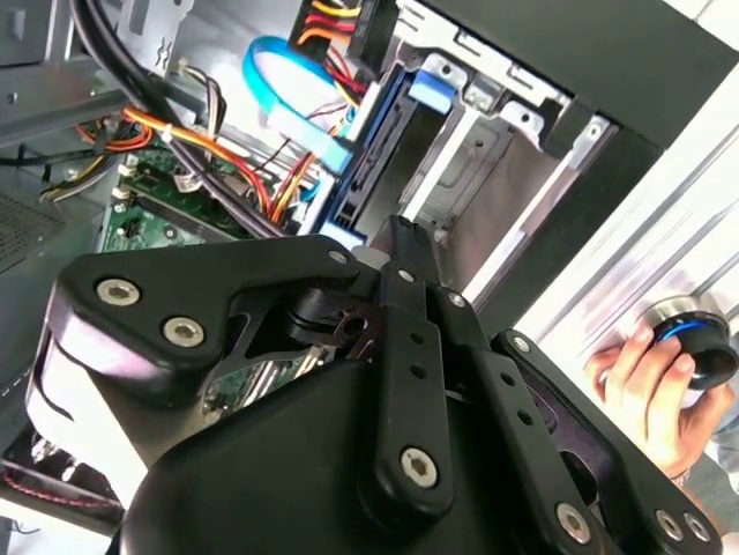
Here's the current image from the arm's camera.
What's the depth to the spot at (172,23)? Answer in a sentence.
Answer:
Looking through the camera, the spot at (172,23) is about 0.260 m away.
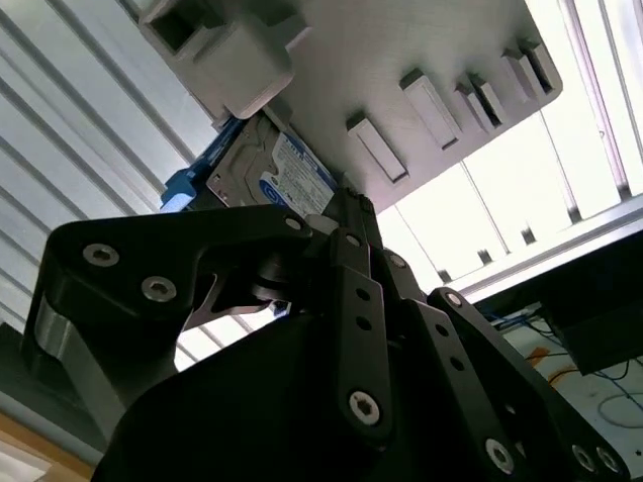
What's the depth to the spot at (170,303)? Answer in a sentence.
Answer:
Looking through the camera, the spot at (170,303) is about 0.073 m away.
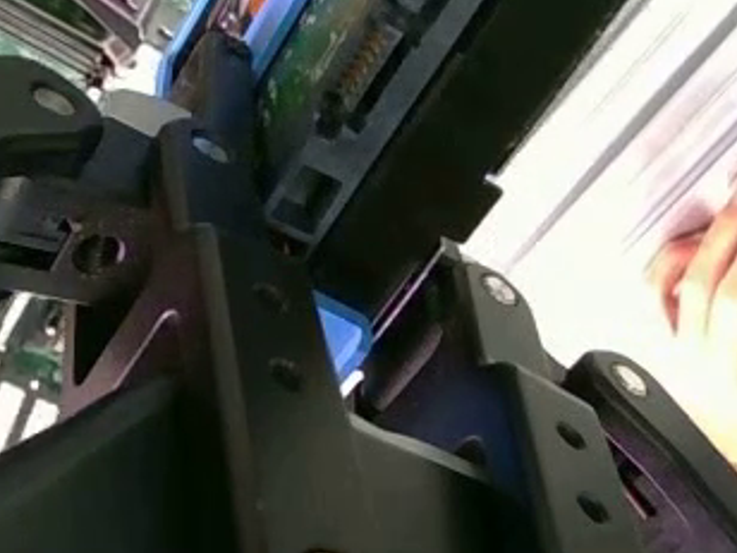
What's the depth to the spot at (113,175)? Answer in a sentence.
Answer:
Looking through the camera, the spot at (113,175) is about 0.109 m away.
